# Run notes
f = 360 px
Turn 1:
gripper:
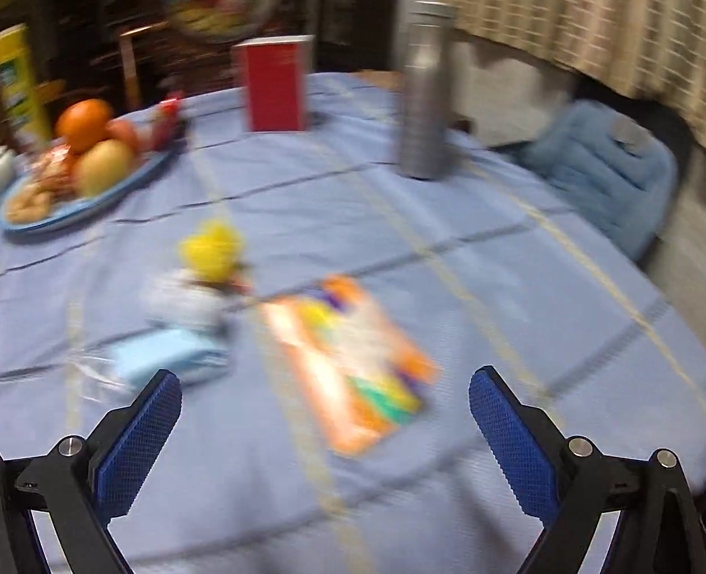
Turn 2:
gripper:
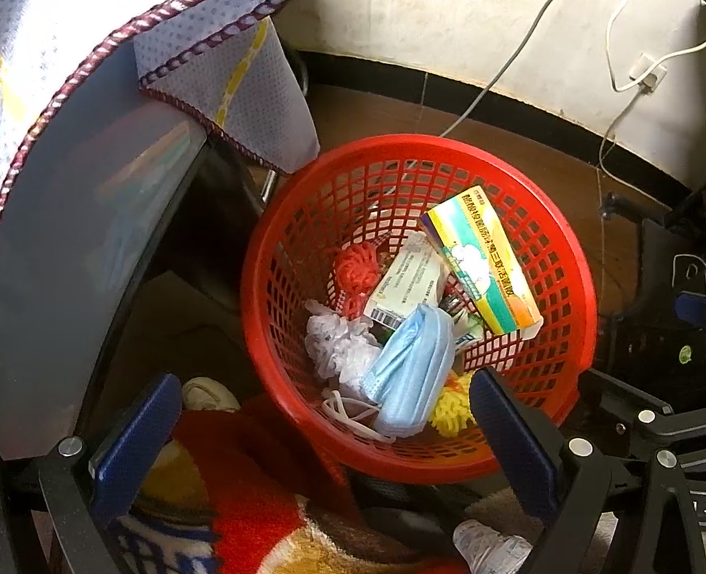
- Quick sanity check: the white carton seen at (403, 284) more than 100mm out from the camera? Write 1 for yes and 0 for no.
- 1
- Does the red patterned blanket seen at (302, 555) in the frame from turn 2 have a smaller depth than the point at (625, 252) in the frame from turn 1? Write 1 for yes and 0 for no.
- 1
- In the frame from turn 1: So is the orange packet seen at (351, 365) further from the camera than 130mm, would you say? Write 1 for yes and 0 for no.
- 1
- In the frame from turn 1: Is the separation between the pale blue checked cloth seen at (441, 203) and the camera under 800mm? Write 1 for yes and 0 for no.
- 1
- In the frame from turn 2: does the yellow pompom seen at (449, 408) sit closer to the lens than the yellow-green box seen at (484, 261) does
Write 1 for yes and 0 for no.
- 1
